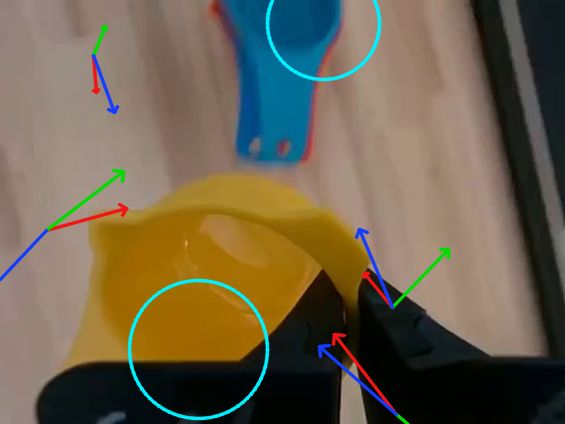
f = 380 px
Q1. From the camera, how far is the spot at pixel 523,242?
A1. 12.5 inches

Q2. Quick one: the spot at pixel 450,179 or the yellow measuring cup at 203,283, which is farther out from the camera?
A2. the spot at pixel 450,179

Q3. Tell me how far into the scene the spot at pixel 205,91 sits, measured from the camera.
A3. 11.8 inches

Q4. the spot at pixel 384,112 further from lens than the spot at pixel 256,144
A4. yes

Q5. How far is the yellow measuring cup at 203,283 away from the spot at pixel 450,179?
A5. 10.0 inches

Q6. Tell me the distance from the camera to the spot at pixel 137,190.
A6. 11.6 inches

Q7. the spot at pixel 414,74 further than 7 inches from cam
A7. yes

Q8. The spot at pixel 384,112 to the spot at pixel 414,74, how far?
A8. 1.7 inches

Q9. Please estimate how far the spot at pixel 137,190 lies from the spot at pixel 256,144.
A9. 4.1 inches

